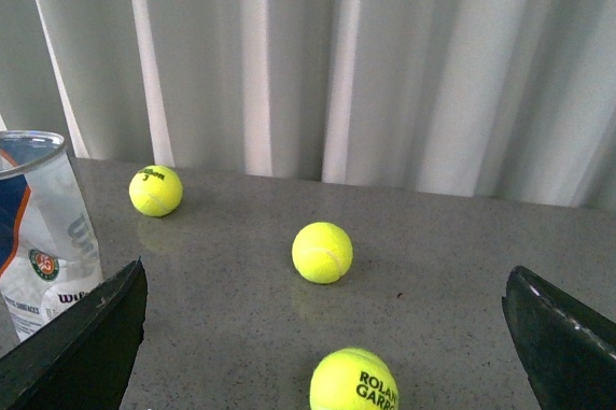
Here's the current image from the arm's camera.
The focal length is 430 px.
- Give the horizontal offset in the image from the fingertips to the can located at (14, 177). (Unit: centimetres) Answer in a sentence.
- The off-center distance of the can located at (14, 177) from the gripper centerline is 16.3 cm to the left.
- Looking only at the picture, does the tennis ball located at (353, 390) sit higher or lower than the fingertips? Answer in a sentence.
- The tennis ball located at (353, 390) is lower in the picture.
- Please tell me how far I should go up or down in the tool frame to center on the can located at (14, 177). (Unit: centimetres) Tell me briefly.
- It's 5.1 cm down.
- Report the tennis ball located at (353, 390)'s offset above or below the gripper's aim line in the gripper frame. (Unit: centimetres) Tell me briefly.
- It's 20.9 cm down.
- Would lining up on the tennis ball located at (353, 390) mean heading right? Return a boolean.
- true
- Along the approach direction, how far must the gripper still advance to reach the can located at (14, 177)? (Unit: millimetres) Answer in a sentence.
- The approach depth from the fingertips to the can located at (14, 177) is about 136 mm.
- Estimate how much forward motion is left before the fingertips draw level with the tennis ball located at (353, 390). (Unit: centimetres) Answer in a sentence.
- The forward distance from the fingertips along the gripper's pointing direction to the tennis ball located at (353, 390) is 11.0 cm.
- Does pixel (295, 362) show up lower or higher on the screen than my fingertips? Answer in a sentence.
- Pixel (295, 362) is lower in the image.
